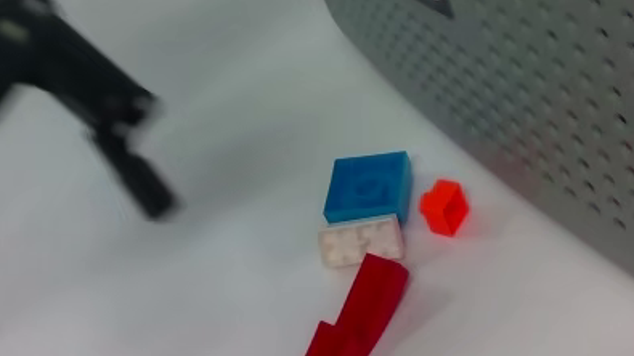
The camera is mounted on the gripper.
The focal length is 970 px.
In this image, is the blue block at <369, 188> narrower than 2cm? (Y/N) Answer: N
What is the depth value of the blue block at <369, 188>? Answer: 39.8cm
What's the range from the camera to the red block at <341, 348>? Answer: 34.9cm
